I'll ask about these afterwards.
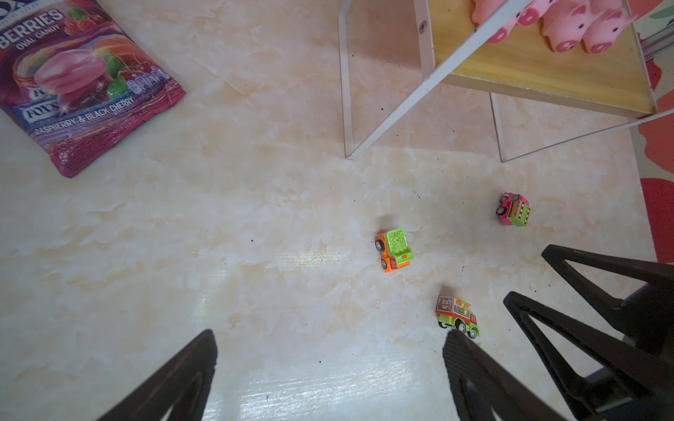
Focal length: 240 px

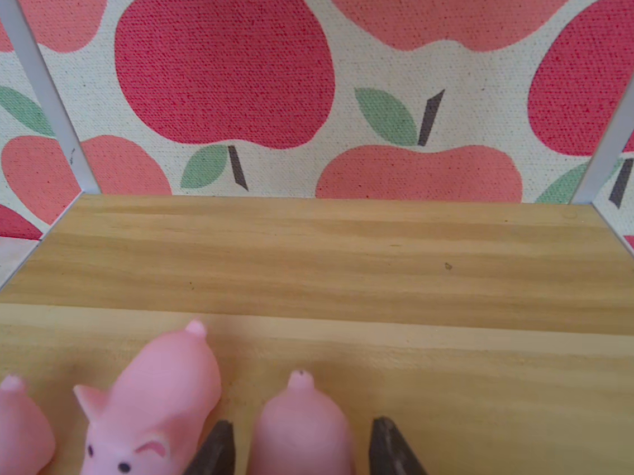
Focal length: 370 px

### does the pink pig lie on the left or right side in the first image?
Right

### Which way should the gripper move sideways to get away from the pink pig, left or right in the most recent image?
Right

